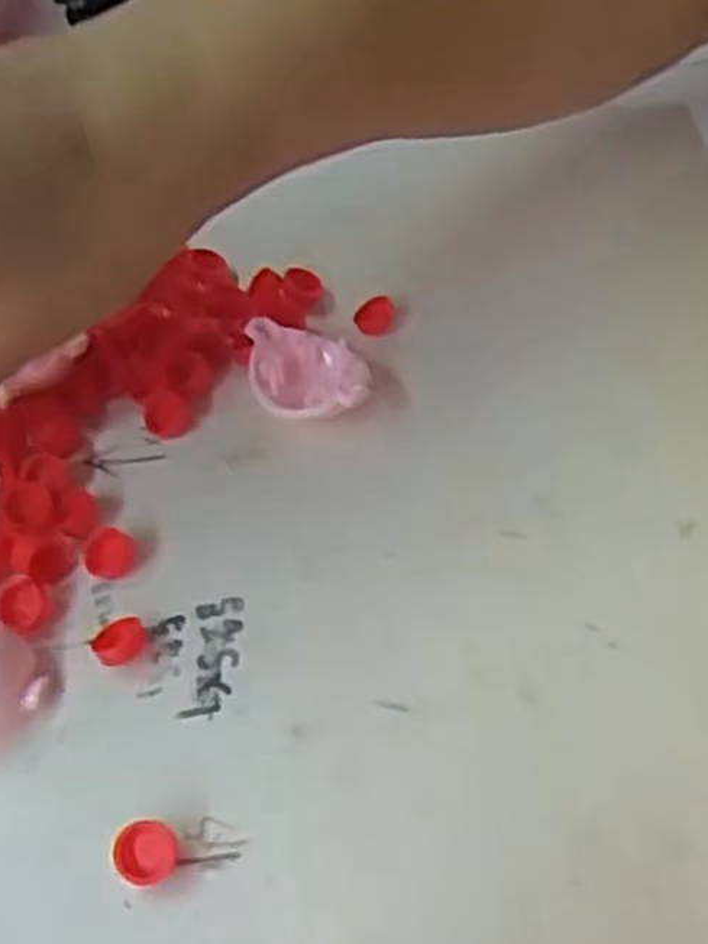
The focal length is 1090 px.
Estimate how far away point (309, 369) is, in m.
0.29
